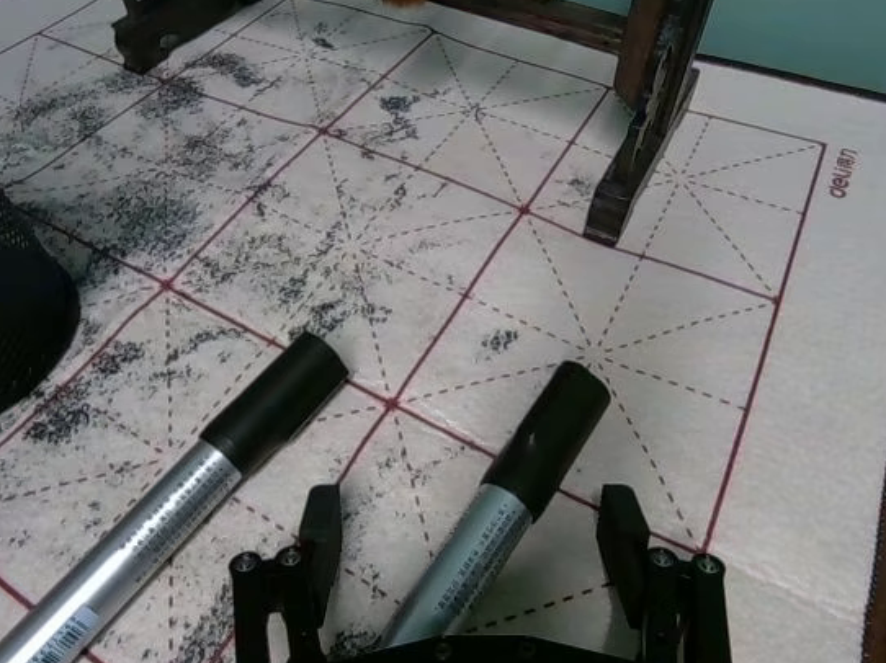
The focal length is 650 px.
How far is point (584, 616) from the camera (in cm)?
16.2
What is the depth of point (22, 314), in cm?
19.8
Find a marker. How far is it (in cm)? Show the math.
Location: (527, 472)
Opposite edges: (473, 501), (522, 533)
Size in pixels = sqrt((522 - 473)^2 + (533 - 501)^2) = 59 px
Real size: about 1.5 cm
Depth = focal length * real size / size in pixels = 650 * 1.5 / 59 = 16.5 cm
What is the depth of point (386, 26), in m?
0.34
